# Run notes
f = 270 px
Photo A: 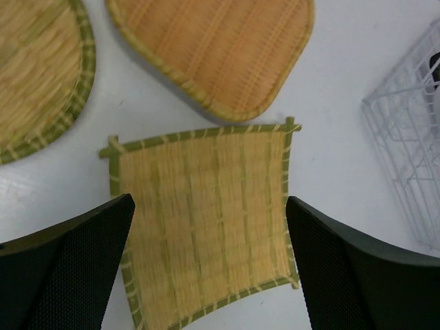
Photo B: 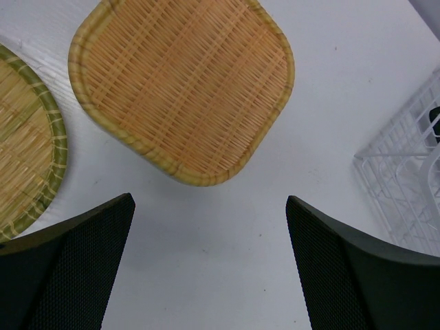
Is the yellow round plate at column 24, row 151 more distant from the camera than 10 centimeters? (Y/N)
Y
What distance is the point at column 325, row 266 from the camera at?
9.3 centimeters
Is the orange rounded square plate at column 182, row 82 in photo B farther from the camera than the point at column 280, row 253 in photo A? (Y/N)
N
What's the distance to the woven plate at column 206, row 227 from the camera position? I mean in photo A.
29.7 centimeters
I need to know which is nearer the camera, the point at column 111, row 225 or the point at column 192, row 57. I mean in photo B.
the point at column 111, row 225
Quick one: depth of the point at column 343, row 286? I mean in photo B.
8.0 centimeters
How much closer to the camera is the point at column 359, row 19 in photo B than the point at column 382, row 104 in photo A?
5.7 centimeters
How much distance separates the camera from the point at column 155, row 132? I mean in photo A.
25.8 centimeters
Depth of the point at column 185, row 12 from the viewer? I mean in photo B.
26.4 centimeters
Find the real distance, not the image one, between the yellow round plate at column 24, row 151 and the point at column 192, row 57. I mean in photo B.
17.4 centimeters
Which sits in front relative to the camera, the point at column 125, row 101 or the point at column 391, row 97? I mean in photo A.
the point at column 125, row 101
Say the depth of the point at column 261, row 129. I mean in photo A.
31.1 centimeters
